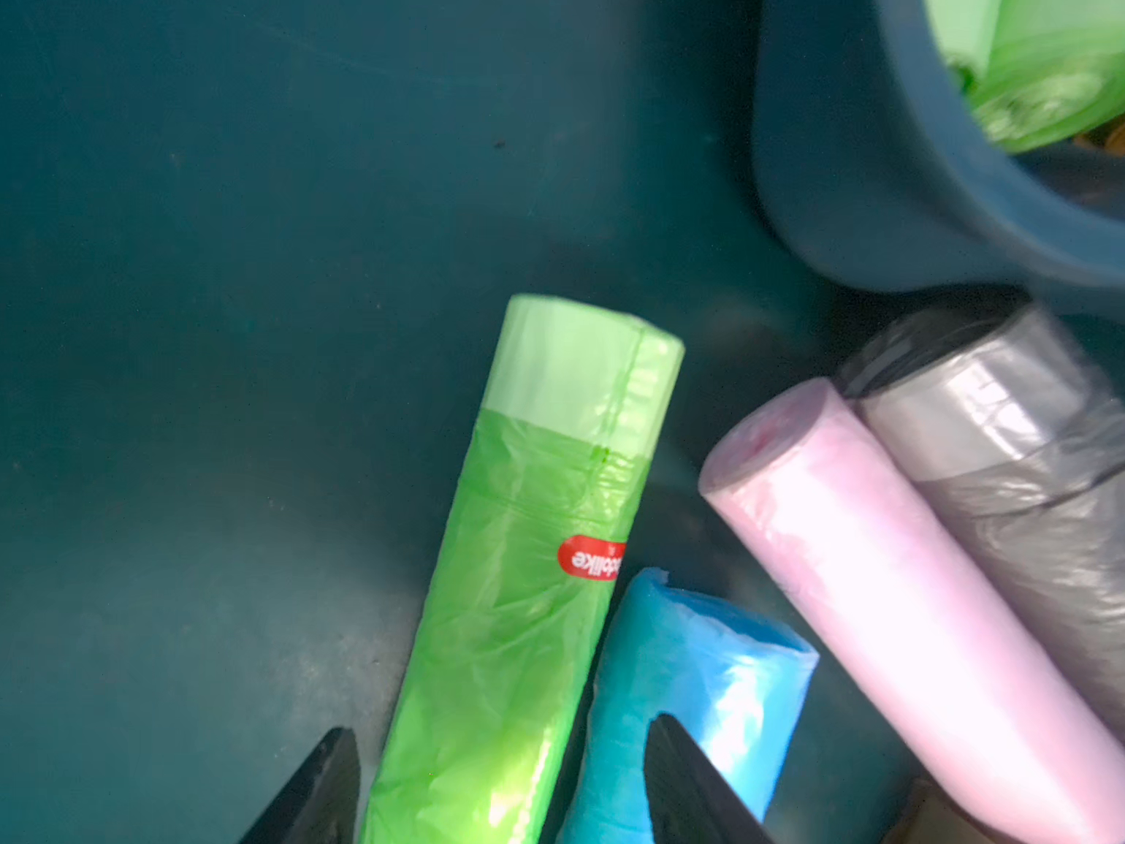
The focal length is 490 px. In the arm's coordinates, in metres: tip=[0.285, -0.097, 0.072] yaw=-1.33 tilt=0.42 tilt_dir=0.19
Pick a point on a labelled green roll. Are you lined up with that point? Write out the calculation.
Labelled green roll: at (958, 13)
Going straight down, the gripper lands at: (492, 696)
Gap right in the image ~ 0.097 m
Gap up in the image ~ 0.134 m
Image right, in the arm's axes = (cos(yaw), sin(yaw)) = (cos(-1.33), sin(-1.33)) = (0.238, -0.971)
Image up, in the arm's axes = (-sin(yaw), cos(yaw)) = (0.971, 0.238)
Move = gap right * image right + gap up * image up = 0.097 * (0.238, -0.971) + 0.134 * (0.971, 0.238) = (0.153, -0.062) m
New position = tip + move = (0.285, -0.097) + (0.153, -0.062) = (0.438, -0.159) m
Length of the move = sqrt(0.153**2 + (-0.062)**2) = 0.165 m
Lined up (within 0.02 m)? 0.165 >= 0.02, so no
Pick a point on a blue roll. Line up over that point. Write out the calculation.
Blue roll: at (700, 662)
Going straight down, the gripper lands at: (492, 696)
Gap right in the image ~ 0.051 m
Gap up in the image ~ 0.001 m
Image right, in the arm's axes = (cos(yaw), sin(yaw)) = (cos(-1.33), sin(-1.33)) = (0.238, -0.971)
Image up, in the arm's axes = (-sin(yaw), cos(yaw)) = (0.971, 0.238)
Move = gap right * image right + gap up * image up = 0.051 * (0.238, -0.971) + 0.001 * (0.971, 0.238) = (0.013, -0.049) m
New position = tip + move = (0.285, -0.097) + (0.013, -0.049) = (0.298, -0.146) m
Length of the move = sqrt(0.013**2 + (-0.049)**2) = 0.051 m
Lined up already (within 0.02 m)? 0.051 >= 0.02, so no
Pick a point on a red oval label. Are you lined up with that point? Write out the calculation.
Red oval label: at (587, 558)
Going straight down, the gripper lands at: (492, 696)
Gap right in the image ~ 0.021 m
Gap up in the image ~ 0.028 m
Image right, in the arm's axes = (cos(yaw), sin(yaw)) = (cos(-1.33), sin(-1.33)) = (0.238, -0.971)
Image up, in the arm's axes = (-sin(yaw), cos(yaw)) = (0.971, 0.238)
Move = gap right * image right + gap up * image up = 0.021 * (0.238, -0.971) + 0.028 * (0.971, 0.238) = (0.032, -0.014) m
New position = tip + move = (0.285, -0.097) + (0.032, -0.014) = (0.317, -0.111) m
Length of the move = sqrt(0.032**2 + (-0.014)**2) = 0.035 m
Lined up (within 0.02 m)? 0.035 >= 0.02, so no
